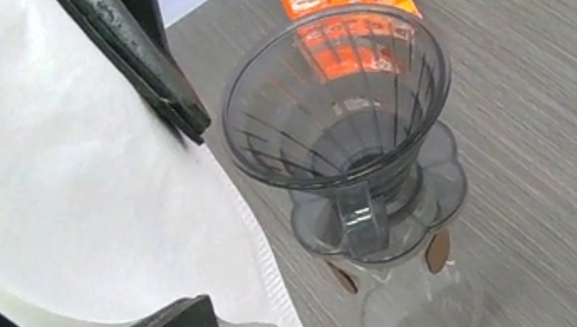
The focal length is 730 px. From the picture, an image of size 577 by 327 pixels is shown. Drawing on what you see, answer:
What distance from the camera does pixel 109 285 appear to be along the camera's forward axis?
6.11 inches

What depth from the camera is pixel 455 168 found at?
13.94 inches

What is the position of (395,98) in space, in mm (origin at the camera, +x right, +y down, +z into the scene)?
(52, -31, 350)

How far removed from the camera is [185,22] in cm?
75.9

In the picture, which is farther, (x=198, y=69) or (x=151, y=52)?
(x=198, y=69)

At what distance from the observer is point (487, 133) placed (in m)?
0.544

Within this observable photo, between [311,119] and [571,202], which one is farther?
[571,202]

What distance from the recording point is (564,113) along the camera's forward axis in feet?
1.737

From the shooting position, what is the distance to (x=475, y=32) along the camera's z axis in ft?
2.010

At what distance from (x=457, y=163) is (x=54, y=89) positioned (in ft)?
0.803

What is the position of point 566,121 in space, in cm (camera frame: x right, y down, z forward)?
(20.8, -3.3, 52.3)

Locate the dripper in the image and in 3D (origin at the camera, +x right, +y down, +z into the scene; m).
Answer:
[337,103], at (0.026, -0.029, 0.365)

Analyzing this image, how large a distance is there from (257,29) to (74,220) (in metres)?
0.578

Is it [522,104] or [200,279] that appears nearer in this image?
[200,279]

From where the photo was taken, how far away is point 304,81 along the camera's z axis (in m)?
0.360

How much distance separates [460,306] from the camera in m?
0.464

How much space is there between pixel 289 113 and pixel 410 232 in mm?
82

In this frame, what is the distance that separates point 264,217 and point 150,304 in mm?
410
